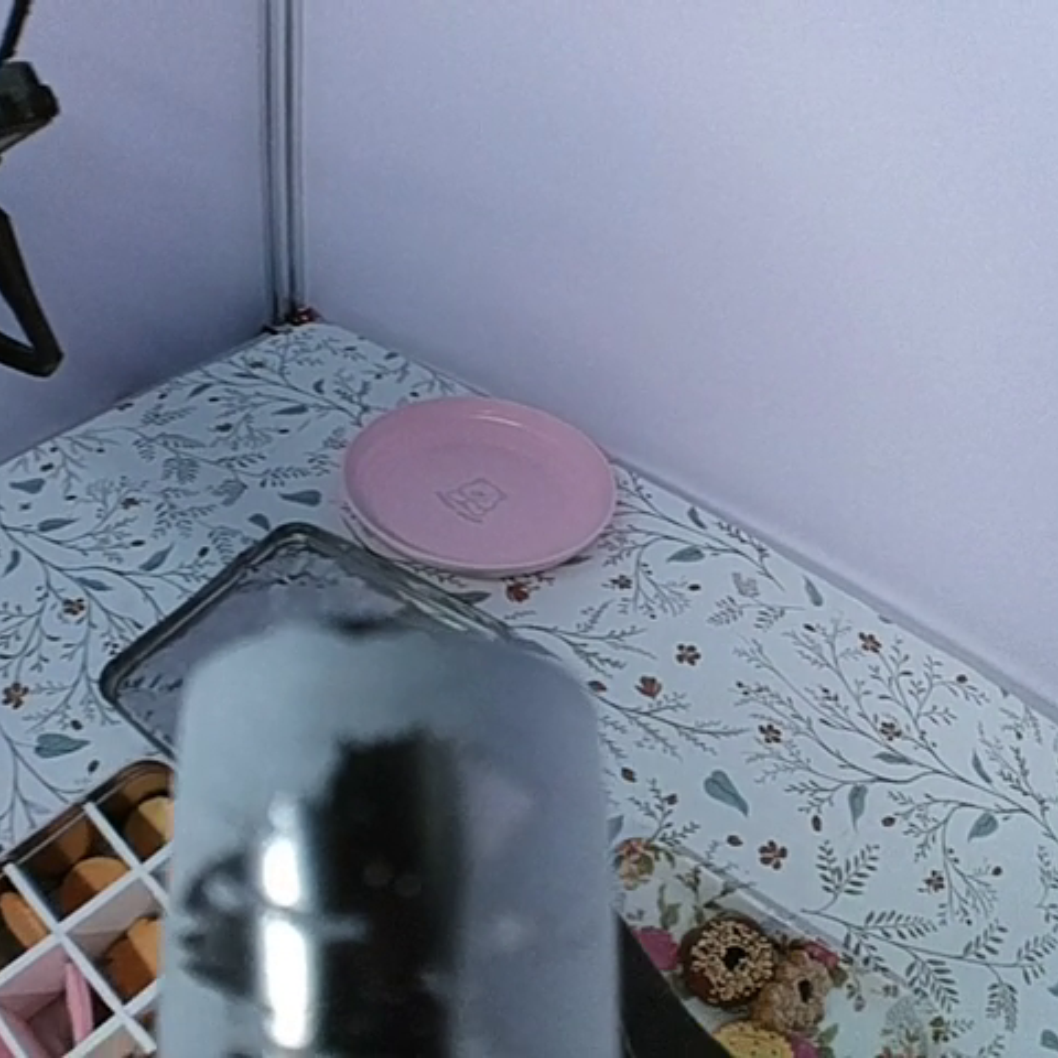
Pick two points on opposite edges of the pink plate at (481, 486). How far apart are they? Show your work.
Actual span: about 19.4 cm
Edge pixels: (345, 474), (613, 498)
Span in pixels = sqrt((613 - 345)^2 + (498 - 474)^2) = 269 px
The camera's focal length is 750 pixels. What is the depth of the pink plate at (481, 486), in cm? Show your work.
Distance = focal length * actual span / span in pixels = 750 * 19.4 / 269 = 54.1 cm
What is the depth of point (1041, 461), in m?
0.38
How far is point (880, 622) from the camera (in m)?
0.47
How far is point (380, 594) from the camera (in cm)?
47.5
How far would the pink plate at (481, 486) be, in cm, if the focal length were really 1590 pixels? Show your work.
Distance = focal length * actual span / span in pixels = 1590 * 19.4 / 269 = 114.7 cm
